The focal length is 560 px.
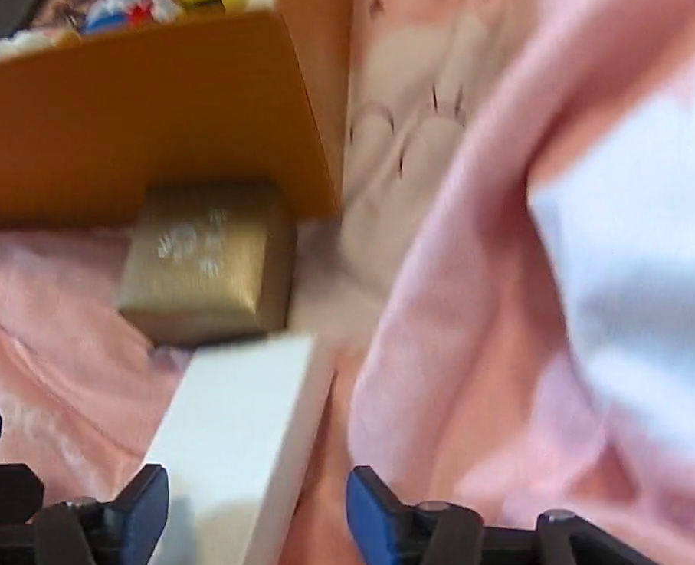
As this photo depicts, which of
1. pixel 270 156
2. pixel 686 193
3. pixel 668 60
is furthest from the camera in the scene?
pixel 270 156

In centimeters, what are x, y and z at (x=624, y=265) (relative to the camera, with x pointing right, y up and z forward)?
(6.3, 0.5, 11.9)

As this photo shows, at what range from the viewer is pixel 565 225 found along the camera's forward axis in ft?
0.453

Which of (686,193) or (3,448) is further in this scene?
(3,448)

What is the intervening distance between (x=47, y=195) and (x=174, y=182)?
0.067 m

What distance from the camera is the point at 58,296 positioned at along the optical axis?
0.254 m

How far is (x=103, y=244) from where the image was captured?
26.2 cm

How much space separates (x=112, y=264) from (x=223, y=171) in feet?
0.282

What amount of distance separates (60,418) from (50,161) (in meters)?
0.114

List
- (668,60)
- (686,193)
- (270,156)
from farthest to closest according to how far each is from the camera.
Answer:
(270,156) → (668,60) → (686,193)

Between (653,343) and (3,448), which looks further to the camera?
(3,448)

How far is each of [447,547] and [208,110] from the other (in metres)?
0.154

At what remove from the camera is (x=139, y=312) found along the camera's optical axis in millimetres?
205

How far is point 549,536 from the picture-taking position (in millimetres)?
81

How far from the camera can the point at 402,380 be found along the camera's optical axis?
0.178 metres

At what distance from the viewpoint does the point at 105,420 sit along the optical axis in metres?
0.230

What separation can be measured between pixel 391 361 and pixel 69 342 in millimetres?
159

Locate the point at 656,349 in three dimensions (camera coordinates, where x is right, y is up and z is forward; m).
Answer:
(0.072, -0.013, 0.119)

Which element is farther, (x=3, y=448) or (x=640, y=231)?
(x=3, y=448)

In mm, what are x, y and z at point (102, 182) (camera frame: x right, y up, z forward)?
(-101, 44, 223)

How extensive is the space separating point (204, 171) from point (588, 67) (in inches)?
5.69

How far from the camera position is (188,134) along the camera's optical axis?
195 mm

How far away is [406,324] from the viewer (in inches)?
6.98
